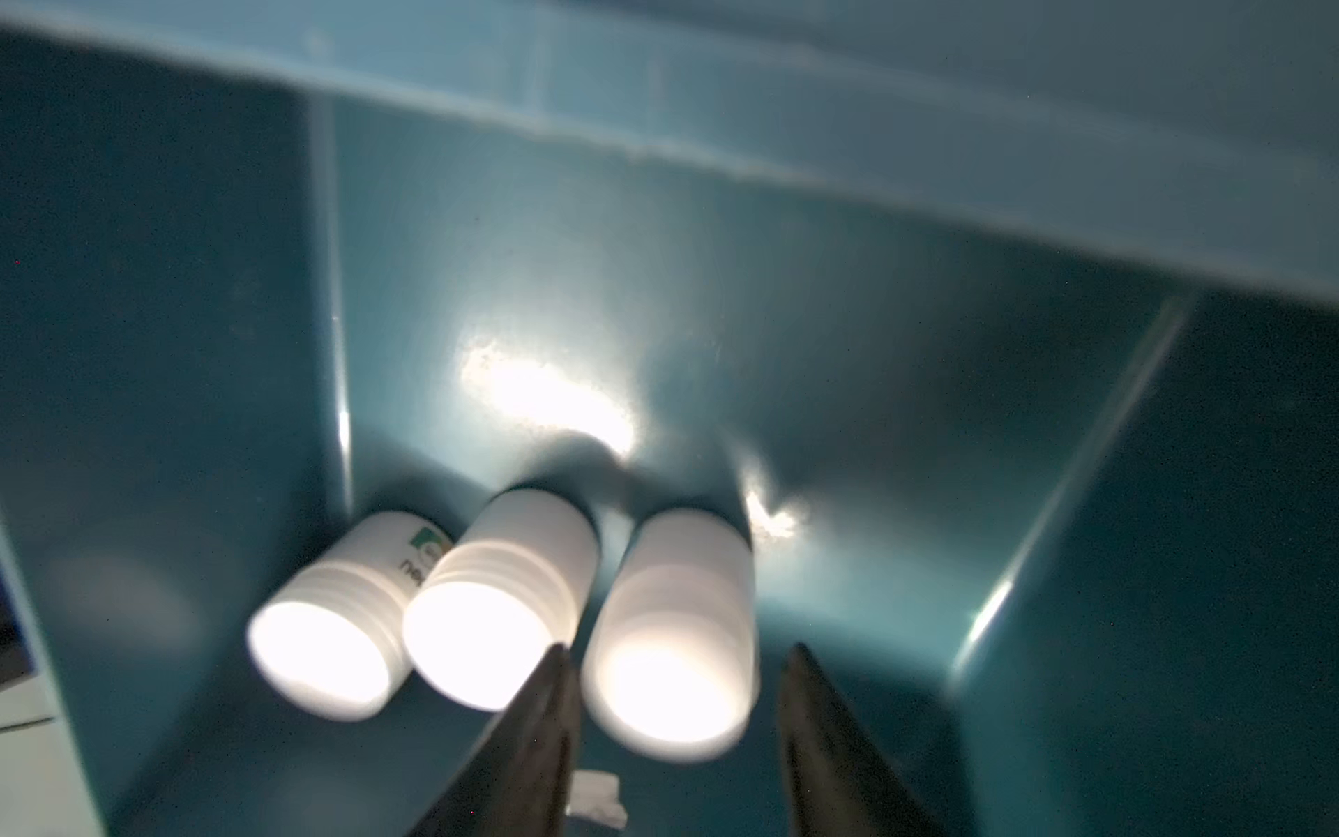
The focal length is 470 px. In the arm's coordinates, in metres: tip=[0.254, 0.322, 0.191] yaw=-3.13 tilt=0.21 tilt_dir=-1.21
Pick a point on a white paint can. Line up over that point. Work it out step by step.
White paint can: pixel (674, 637)
Going straight down, the gripper lands at: (673, 677)
Gap right in the image ≈ 0.000 m
Gap up in the image ≈ 0.010 m
Image right, in the arm's axes = (cos(yaw), sin(yaw)) = (cos(-3.13), sin(-3.13)) = (-1.000, -0.012)
Image up, in the arm's axes = (-sin(yaw), cos(yaw)) = (0.012, -1.000)
Move = gap right * image right + gap up * image up = 0.000 * (-1.000, -0.012) + 0.010 * (0.012, -1.000) = (0.000, -0.010) m
Target = tip + move = (0.254, 0.322) + (0.000, -0.010) = (0.254, 0.312) m
Distance to move = sqrt(0.000^2 + (-0.010)^2) = 0.010 m
Already lined up (within 0.02 m)? 0.010 < 0.02, so yes
